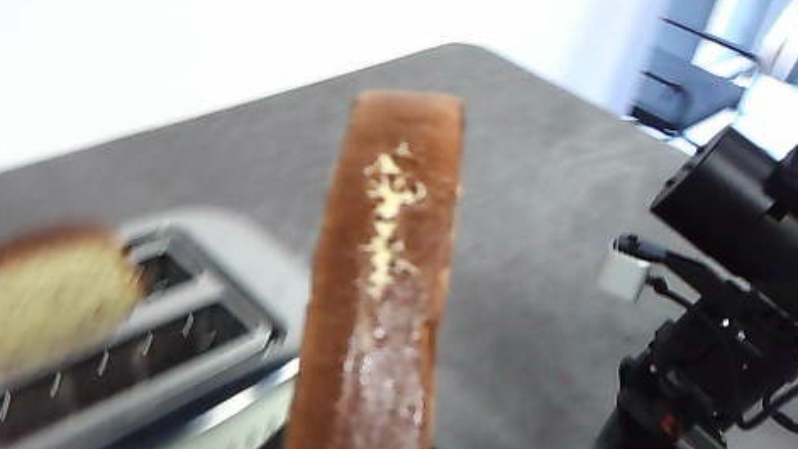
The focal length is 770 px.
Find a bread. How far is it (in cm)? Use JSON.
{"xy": [48, 292], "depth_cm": 39.1}
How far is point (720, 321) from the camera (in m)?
0.424
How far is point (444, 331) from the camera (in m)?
0.693
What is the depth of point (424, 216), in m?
0.093
